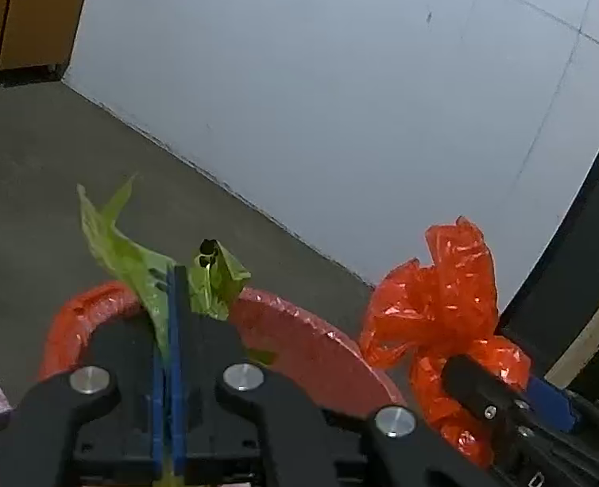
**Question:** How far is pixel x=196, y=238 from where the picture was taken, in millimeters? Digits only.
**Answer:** 1376

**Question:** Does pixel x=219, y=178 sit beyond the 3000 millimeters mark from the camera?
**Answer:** no

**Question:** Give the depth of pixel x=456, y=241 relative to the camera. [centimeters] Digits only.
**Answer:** 20.8

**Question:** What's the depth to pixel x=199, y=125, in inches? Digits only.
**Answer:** 64.9

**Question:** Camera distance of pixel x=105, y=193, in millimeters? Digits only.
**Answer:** 1359

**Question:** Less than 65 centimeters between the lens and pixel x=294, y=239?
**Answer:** no

